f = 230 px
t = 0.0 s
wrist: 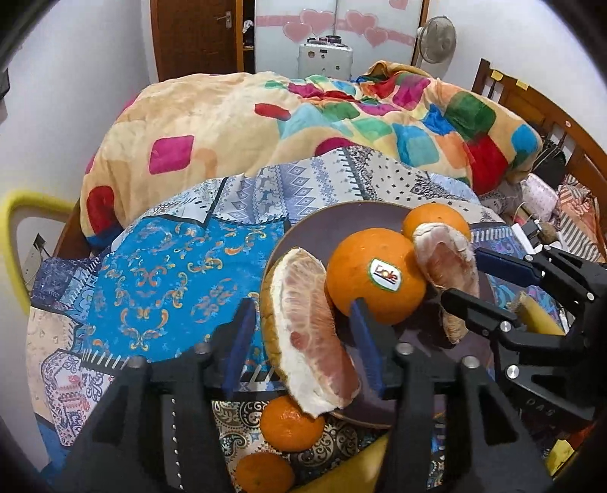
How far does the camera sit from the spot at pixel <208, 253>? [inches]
7.5

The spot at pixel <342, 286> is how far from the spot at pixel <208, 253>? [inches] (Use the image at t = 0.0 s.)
4.8

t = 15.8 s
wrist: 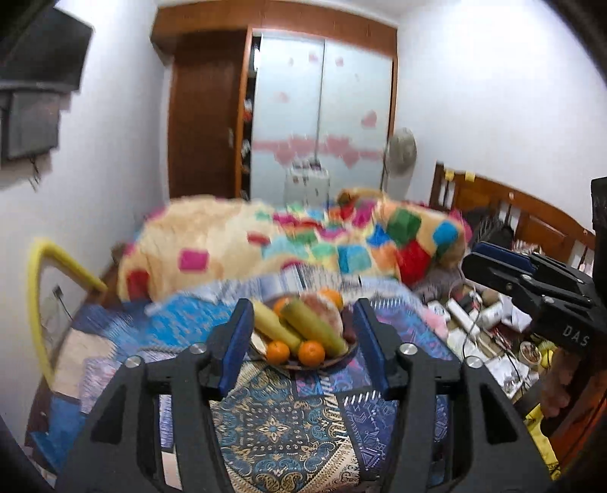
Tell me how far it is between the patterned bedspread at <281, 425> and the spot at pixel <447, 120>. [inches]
79.9

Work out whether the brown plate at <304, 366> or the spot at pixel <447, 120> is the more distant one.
spot at pixel <447, 120>

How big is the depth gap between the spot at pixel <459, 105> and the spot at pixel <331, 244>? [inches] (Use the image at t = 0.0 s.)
11.0

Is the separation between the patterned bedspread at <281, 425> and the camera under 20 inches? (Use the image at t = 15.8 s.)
yes

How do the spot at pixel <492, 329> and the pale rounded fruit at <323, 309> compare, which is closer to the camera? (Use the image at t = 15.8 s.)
pale rounded fruit at <323, 309>

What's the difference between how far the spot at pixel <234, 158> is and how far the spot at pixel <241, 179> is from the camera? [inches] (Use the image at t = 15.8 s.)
13.7

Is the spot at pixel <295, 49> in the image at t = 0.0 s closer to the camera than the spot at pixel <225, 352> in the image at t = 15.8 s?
no

